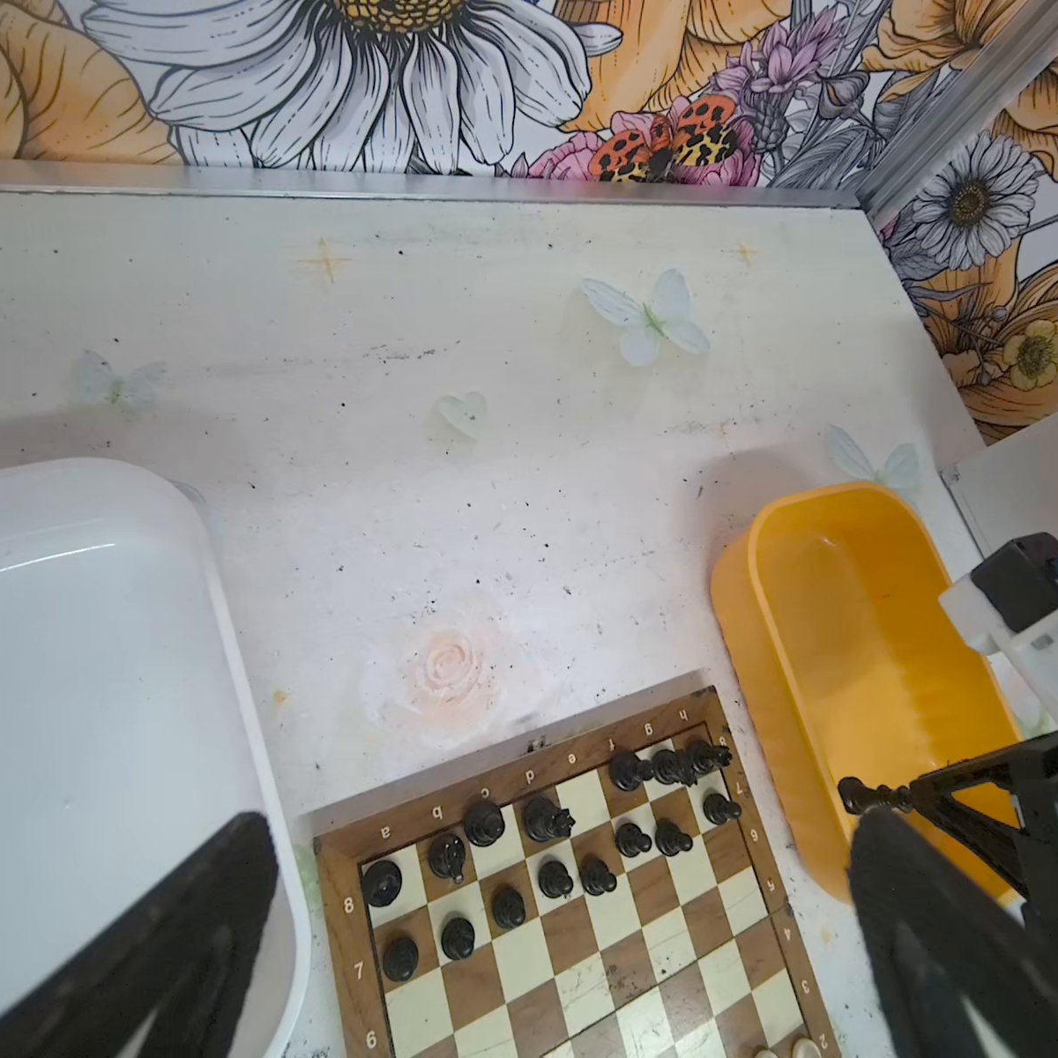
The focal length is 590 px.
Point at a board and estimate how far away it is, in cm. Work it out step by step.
Pixel: (661, 967)
Edges: (339, 1002), (776, 871)
Span in the image = √((776 - 339)² + (1002 - 871)²) = 456 px
Actual span ≈ 23.8 cm
Depth = focal length · actual span / span in the image = 590 · 23.8 / 456 = 30.8 cm
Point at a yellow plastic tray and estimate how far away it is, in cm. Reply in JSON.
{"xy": [873, 696], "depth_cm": 43.3}
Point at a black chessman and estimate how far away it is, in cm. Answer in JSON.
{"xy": [379, 883], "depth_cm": 27.7}
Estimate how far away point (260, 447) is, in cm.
34.9
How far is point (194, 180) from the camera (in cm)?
40.2
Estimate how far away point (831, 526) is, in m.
0.456
